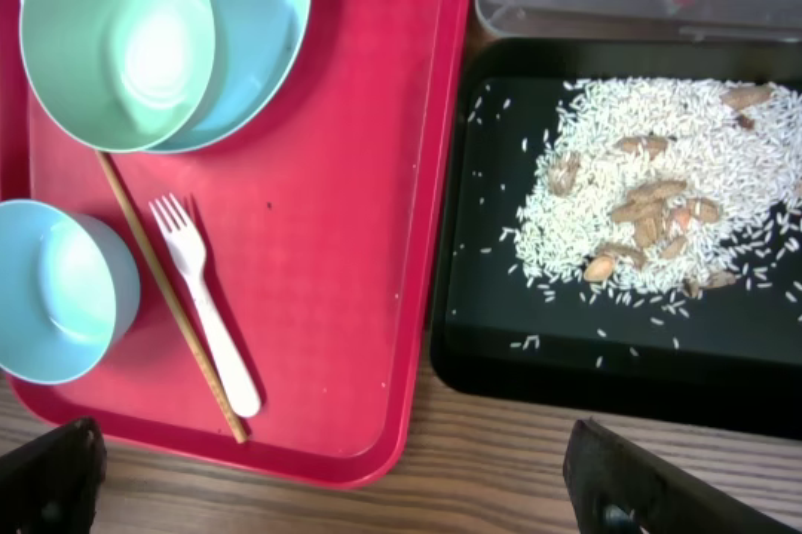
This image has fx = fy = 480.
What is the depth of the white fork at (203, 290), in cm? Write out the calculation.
Physical size ≈ 15.8 cm
Edge pixels: (165, 197), (254, 414)
Apparent size = √((254 − 165)² + (414 − 197)²) = 235 px
Distance = focal length × physical size / apparent size = 480 × 15.8 / 235 = 32.3 cm
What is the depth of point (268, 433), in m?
0.338
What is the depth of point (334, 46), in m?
0.284
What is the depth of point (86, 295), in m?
0.347
